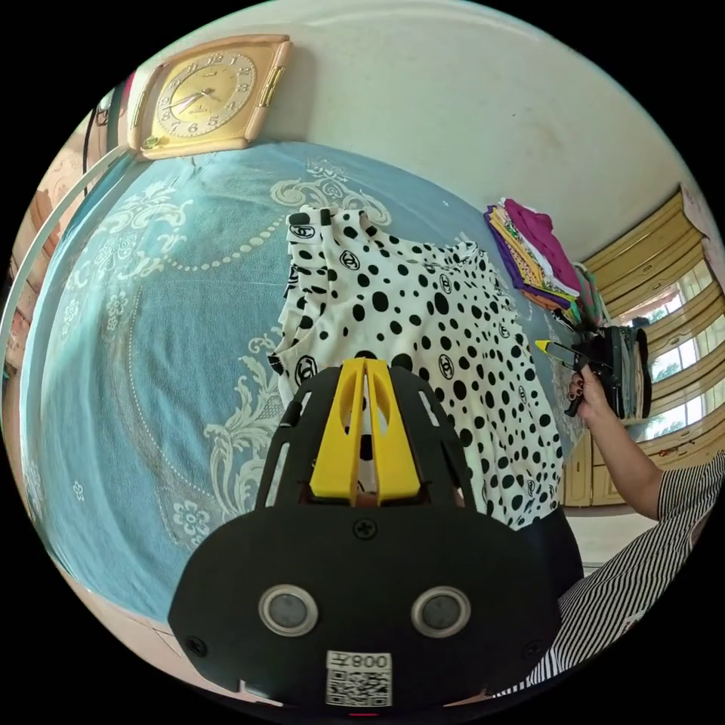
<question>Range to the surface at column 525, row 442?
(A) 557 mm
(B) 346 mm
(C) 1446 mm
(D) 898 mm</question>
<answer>(B)</answer>
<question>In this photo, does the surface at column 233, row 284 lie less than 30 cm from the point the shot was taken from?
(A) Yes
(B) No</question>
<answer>(A)</answer>
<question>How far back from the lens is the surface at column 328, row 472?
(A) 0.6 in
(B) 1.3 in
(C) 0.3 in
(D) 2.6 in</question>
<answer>(D)</answer>
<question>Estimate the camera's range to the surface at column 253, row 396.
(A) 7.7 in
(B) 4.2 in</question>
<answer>(A)</answer>
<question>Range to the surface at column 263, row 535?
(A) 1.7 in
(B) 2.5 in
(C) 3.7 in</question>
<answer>(A)</answer>
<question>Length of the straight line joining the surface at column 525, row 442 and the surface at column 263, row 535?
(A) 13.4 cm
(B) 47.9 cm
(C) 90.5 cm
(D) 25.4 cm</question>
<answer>(B)</answer>
